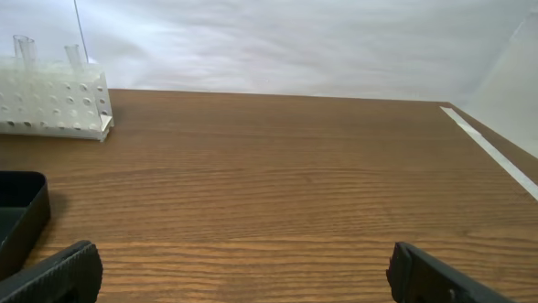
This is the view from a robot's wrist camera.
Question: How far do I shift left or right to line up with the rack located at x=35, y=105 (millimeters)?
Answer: 301 mm left

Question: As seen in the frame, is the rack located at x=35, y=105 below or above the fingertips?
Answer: Above

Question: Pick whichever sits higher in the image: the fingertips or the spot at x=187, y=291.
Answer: The fingertips

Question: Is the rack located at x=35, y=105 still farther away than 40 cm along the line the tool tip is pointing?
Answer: No

